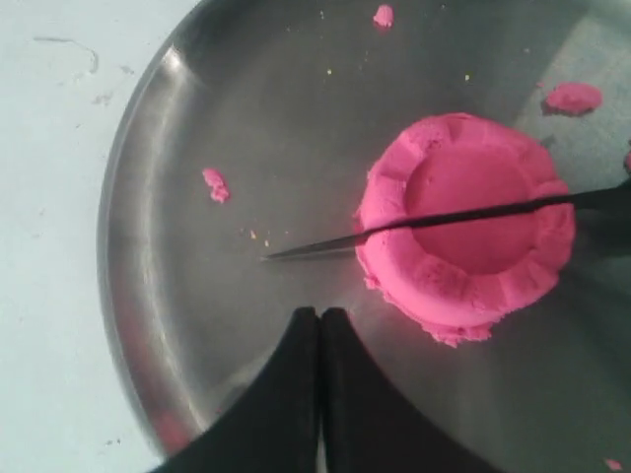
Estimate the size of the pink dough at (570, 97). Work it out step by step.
Real size ≈ 2.1 cm
Edges: (548, 96), (602, 100)
Apparent size = √((602 − 548)² + (100 − 96)²) = 54 px
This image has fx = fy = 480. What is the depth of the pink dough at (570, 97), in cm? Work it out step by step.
Depth = focal length × real size / apparent size = 480 × 2.1 / 54 = 18.7 cm
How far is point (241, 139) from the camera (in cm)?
19.3
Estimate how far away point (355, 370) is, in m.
0.086
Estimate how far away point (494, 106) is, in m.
0.195
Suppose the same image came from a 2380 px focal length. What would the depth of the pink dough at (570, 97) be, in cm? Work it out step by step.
Depth = focal length × real size / apparent size = 2380 × 2.1 / 54 = 92.6 cm
